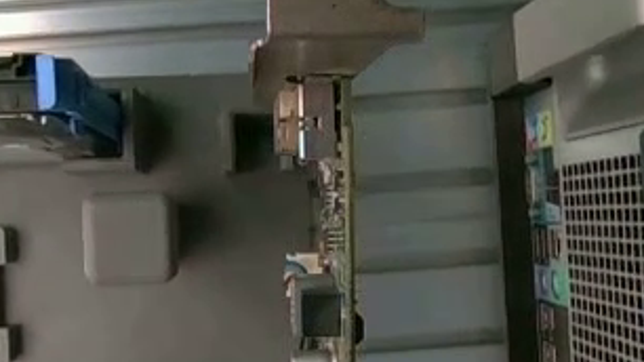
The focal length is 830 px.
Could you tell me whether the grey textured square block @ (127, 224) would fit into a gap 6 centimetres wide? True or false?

true

